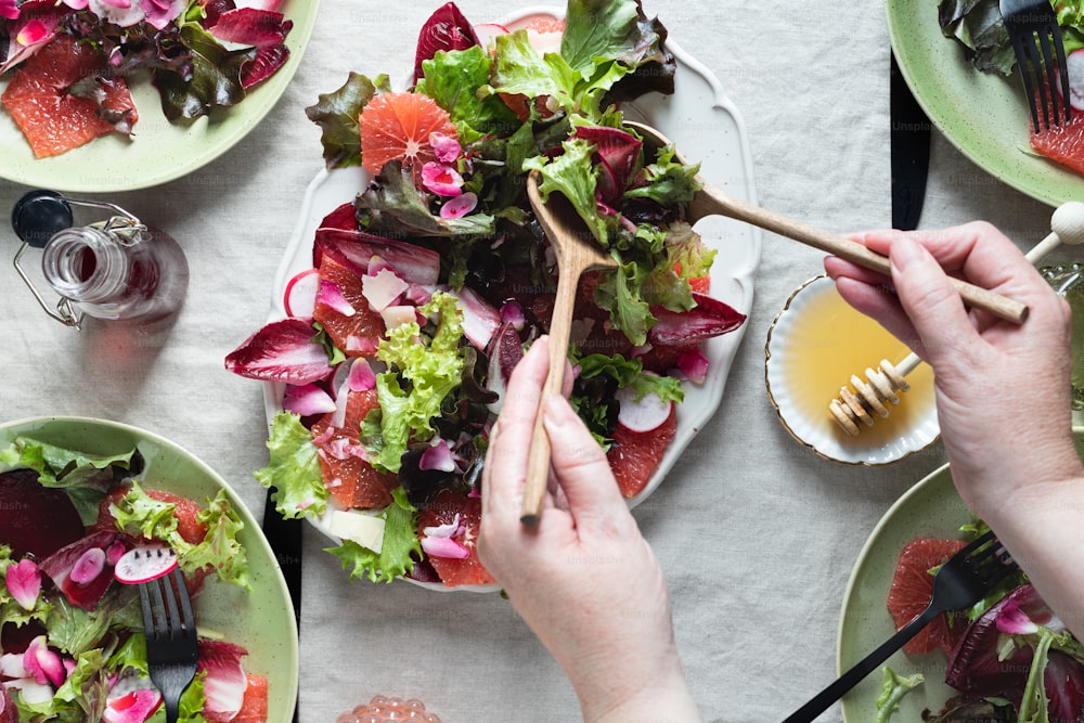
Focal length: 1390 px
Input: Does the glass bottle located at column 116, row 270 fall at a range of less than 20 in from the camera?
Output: No.
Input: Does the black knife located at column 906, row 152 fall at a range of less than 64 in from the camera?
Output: Yes.
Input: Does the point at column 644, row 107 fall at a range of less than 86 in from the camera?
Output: Yes.
